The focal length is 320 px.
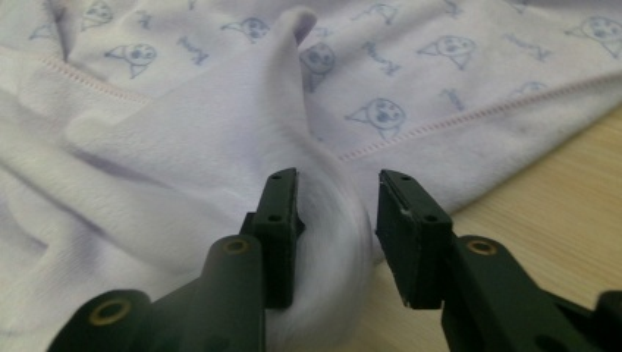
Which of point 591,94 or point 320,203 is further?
point 591,94

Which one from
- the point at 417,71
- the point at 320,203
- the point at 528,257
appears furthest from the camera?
the point at 417,71

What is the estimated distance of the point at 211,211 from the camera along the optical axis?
0.407ft

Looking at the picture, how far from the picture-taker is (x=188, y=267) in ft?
0.371

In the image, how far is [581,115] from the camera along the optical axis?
0.511 ft

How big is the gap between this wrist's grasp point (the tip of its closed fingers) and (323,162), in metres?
0.013

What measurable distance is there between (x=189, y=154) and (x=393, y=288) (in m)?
0.101

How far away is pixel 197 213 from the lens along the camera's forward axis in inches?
4.85

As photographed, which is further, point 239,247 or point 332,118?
point 332,118

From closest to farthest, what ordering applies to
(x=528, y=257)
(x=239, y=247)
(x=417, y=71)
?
(x=239, y=247) < (x=528, y=257) < (x=417, y=71)

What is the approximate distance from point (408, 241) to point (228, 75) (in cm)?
11.9

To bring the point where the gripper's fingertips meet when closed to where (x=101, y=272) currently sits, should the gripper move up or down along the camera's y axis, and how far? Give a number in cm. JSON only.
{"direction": "down", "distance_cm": 2.7}

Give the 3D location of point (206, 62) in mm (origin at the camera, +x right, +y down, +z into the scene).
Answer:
(-62, -67, 188)

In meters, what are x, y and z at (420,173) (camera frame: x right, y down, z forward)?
(0.047, -0.001, 0.137)

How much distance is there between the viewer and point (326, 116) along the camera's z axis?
0.546ft

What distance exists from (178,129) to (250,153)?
3.7cm

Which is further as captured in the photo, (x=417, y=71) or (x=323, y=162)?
(x=417, y=71)

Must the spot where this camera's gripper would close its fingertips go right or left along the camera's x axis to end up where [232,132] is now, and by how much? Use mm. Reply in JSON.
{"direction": "left", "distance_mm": 41}

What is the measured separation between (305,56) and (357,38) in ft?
0.105

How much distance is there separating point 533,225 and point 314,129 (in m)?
0.109

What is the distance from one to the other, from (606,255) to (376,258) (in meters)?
0.098

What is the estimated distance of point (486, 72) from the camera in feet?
0.558

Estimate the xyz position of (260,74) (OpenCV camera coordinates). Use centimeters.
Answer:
(-2.3, -4.8, 14.9)

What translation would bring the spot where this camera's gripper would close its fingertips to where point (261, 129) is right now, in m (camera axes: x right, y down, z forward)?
(-0.028, -0.025, 0.015)

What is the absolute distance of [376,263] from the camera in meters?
0.124

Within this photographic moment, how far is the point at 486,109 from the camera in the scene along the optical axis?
159 mm

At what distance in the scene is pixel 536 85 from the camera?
0.546ft
